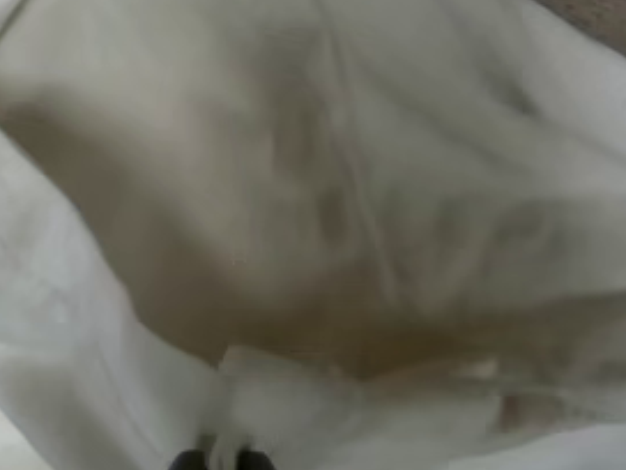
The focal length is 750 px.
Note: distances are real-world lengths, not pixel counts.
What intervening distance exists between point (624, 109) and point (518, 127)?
39 millimetres

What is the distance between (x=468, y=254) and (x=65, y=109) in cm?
14.4

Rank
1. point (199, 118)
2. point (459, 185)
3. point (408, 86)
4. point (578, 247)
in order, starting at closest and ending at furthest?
point (199, 118) → point (408, 86) → point (459, 185) → point (578, 247)

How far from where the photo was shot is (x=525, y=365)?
0.289m

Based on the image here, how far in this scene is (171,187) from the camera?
205mm

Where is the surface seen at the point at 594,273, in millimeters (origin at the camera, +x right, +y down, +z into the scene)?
(103, 14, 289)

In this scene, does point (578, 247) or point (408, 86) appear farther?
point (578, 247)

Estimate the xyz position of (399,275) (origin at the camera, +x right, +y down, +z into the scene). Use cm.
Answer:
(2.8, 1.3, 25.4)

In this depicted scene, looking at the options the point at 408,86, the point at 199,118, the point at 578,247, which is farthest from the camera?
the point at 578,247

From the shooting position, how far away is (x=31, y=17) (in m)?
0.177

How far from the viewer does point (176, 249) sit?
214mm

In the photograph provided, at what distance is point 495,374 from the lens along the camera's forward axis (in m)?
0.283

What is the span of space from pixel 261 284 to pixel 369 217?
0.133ft

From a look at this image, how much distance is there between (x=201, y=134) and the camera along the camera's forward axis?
0.660ft

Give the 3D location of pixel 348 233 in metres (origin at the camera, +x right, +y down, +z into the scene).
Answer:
(0.010, 0.000, 0.237)

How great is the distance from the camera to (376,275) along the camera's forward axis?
249 millimetres

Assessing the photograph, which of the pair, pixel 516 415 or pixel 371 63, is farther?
pixel 516 415

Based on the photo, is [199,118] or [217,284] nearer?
[199,118]

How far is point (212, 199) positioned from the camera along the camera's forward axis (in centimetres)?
21.1

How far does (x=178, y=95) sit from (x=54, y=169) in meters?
0.038

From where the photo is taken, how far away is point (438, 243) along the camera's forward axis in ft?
0.838

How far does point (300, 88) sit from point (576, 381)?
0.547 ft

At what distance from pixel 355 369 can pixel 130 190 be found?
105mm
